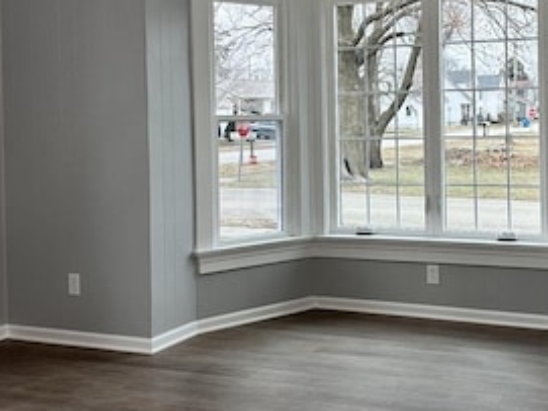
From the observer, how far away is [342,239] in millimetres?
5962

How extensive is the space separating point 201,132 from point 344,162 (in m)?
1.07

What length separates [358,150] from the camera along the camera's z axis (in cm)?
598

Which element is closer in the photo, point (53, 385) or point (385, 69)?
point (53, 385)

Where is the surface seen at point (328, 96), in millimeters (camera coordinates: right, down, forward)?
(357, -712, 5978)

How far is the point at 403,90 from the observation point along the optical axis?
5.78m

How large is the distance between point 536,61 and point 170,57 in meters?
2.12

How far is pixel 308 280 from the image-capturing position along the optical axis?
6.11m

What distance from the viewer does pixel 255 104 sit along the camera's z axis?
5.77 meters

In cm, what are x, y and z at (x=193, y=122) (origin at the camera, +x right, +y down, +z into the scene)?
(-47, -49, 541)

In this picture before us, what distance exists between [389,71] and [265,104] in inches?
32.0

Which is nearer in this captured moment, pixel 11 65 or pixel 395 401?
pixel 395 401

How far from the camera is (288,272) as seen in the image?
5.99 metres

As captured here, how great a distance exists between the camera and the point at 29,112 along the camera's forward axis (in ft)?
17.7

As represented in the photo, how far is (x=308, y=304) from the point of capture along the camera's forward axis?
6.09 meters

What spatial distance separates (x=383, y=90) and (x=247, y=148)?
945mm

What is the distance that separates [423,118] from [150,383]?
7.75 ft

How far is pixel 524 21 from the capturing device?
5.33 meters

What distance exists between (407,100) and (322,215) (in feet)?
3.09

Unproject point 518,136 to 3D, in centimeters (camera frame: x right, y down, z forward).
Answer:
(146, -41, 543)
